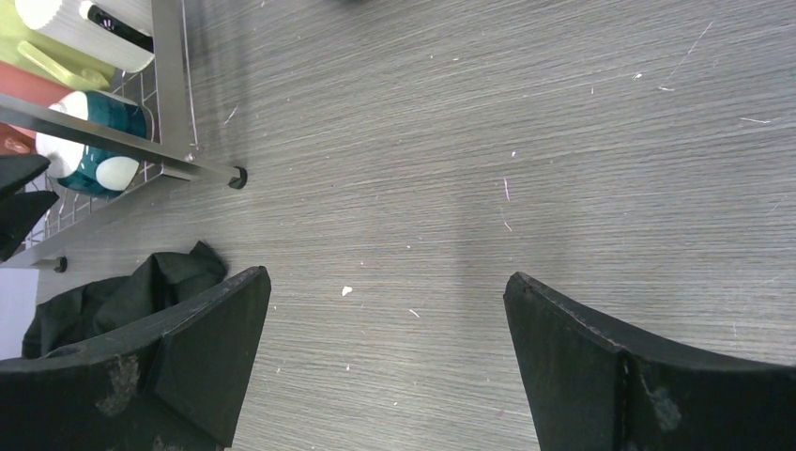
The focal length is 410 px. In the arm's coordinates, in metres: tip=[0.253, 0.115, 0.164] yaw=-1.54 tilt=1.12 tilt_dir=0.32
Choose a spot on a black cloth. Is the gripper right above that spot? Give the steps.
Black cloth: at (100, 305)
Spot straight below the gripper: (498, 289)
Offset right in the picture: about -0.404 m
Offset up in the picture: about -0.015 m
Picture right, in the arm's axes = (cos(yaw), sin(yaw)) = (cos(-1.54), sin(-1.54)) = (0.031, -1.000)
Picture up, in the arm's axes = (-sin(yaw), cos(yaw)) = (1.000, 0.031)
Move = offset right * picture right + offset up * picture up = -0.404 * (0.031, -1.000) + (-0.015) * (1.000, 0.031) = (-0.028, 0.404) m
Goal = tip + move = (0.253, 0.115) + (-0.028, 0.404) = (0.225, 0.519) m
Distance to move = sqrt((-0.028)^2 + 0.404^2) = 0.405 m
Lined up (within 0.02 m)? 0.405 >= 0.02, so no
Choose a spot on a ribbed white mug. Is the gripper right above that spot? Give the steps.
Ribbed white mug: at (100, 46)
Spot straight below the gripper: (498, 289)
Offset right in the picture: about -0.353 m
Offset up in the picture: about 0.238 m
Picture right, in the arm's axes = (cos(yaw), sin(yaw)) = (cos(-1.54), sin(-1.54)) = (0.031, -1.000)
Picture up, in the arm's axes = (-sin(yaw), cos(yaw)) = (1.000, 0.031)
Move = offset right * picture right + offset up * picture up = -0.353 * (0.031, -1.000) + 0.238 * (1.000, 0.031) = (0.227, 0.360) m
Goal = tip + move = (0.253, 0.115) + (0.227, 0.360) = (0.480, 0.475) m
Distance to move = sqrt(0.227^2 + 0.360^2) = 0.426 m
Lined up (within 0.02 m)? 0.426 >= 0.02, so no
